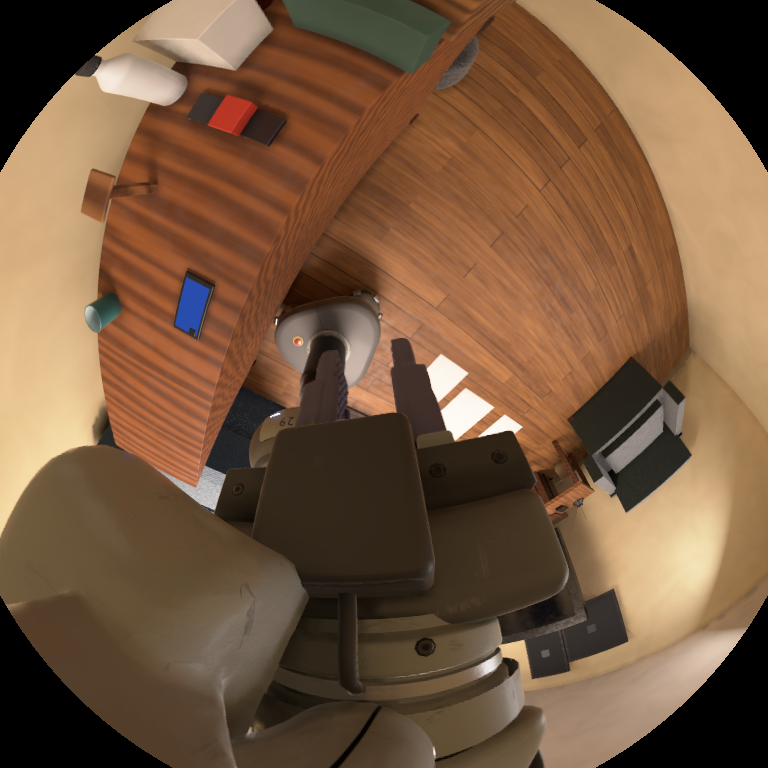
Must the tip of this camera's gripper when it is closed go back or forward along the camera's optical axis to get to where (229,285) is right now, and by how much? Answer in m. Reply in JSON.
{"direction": "forward", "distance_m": 0.228}

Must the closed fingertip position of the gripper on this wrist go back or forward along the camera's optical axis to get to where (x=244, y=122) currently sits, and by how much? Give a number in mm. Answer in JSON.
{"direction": "forward", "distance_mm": 47}

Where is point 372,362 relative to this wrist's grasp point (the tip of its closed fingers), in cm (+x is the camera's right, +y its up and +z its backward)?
(-5.7, 11.2, -136.7)

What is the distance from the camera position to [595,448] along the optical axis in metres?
1.67

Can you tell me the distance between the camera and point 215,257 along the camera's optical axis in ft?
1.15

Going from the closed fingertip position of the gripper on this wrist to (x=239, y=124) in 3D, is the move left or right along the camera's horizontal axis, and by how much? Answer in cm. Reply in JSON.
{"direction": "left", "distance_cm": 19.3}

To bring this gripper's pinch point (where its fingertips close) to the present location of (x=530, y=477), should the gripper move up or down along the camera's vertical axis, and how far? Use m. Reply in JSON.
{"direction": "down", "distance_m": 0.037}

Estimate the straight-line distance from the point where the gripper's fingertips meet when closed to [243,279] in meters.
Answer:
0.36

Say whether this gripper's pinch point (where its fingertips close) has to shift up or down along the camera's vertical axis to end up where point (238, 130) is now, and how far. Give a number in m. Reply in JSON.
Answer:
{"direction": "up", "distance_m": 0.350}

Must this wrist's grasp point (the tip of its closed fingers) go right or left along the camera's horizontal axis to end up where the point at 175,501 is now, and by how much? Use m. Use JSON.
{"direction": "left", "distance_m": 0.020}

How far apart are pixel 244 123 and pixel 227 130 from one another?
0.03 m

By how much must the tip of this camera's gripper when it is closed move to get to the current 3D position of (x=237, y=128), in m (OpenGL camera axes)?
(-0.197, 0.348, -0.046)

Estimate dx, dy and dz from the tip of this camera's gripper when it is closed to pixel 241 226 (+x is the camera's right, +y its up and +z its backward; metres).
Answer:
(-0.218, 0.240, -0.170)

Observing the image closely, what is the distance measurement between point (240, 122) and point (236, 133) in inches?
0.76

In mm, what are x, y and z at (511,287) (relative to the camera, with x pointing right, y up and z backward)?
(702, 531, -1273)

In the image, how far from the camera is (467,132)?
767 millimetres

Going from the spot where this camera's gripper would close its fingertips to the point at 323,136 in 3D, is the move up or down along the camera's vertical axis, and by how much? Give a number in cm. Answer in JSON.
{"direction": "up", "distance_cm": 34.6}

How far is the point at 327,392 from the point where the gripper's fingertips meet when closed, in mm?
45

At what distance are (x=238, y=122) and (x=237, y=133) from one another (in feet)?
0.07

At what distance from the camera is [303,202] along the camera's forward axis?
0.36 meters
